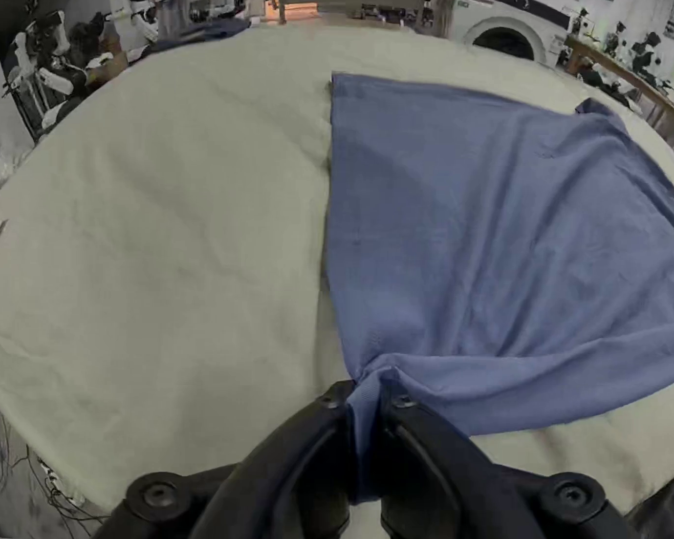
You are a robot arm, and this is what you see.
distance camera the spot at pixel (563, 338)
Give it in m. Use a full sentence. The range from the camera to the spot at pixel (563, 338) is 0.136 meters.
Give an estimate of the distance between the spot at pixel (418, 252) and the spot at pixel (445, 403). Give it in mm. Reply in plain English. Straight-line distance, the spot at pixel (418, 252) to the spot at pixel (445, 403): 101 millimeters.
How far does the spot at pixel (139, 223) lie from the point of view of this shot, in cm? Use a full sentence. The spot at pixel (139, 223) sits 19.5 centimeters from the camera.
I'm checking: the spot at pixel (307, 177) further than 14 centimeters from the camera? Yes
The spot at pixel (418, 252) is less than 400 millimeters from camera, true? Yes
